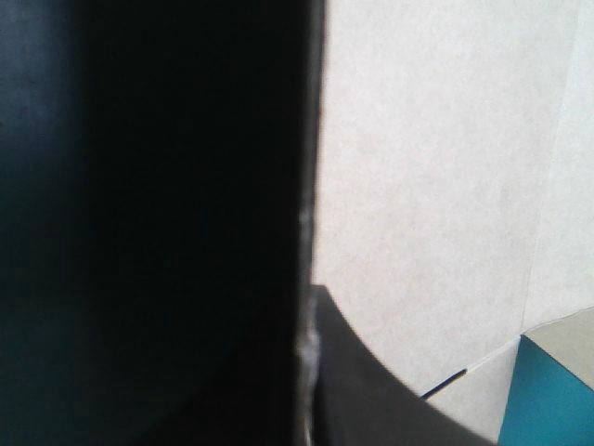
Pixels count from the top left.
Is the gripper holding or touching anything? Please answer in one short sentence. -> I can't tell, because a large dark shape very close to the camera blocks much of the view.
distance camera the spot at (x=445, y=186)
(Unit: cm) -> 21.5 centimetres.
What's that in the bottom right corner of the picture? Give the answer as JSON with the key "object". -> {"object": "a teal, flat-sided thing with a beige top edge"}
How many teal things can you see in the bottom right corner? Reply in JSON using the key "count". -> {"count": 1}
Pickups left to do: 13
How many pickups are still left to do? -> 13 pickups
